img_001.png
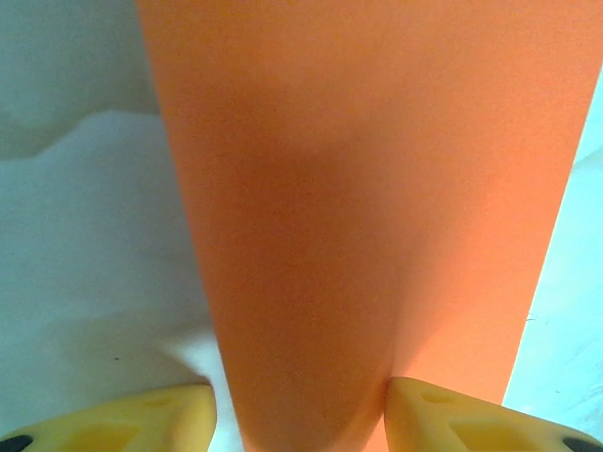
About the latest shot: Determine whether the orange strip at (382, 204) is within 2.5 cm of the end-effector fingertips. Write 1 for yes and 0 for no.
0
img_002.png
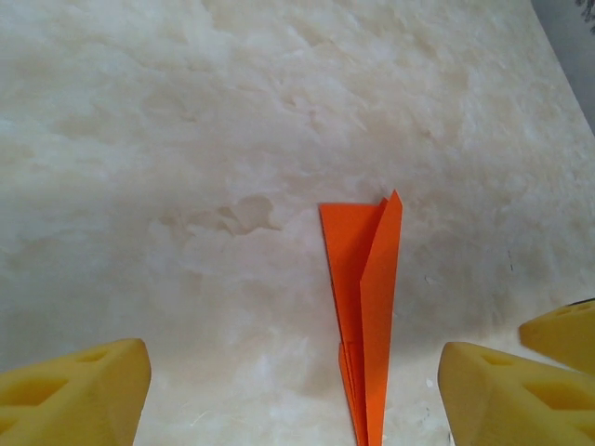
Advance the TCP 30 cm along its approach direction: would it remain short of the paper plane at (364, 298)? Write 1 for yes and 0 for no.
0
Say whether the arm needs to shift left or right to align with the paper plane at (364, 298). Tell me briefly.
Pretty sure it's right.
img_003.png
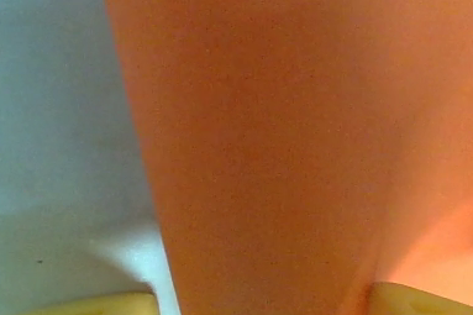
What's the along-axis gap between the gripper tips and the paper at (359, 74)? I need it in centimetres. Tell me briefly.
About 0.6 cm, forward only.
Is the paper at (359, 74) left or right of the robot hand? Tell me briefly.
Right.
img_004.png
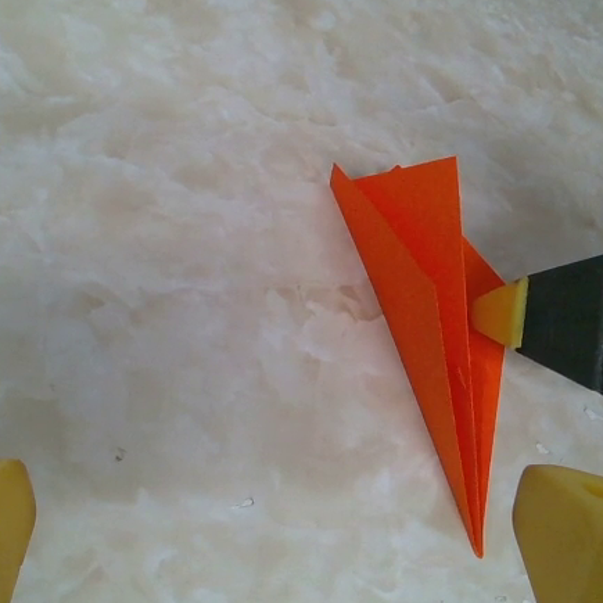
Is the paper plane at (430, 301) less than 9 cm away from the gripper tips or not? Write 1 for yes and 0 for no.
0
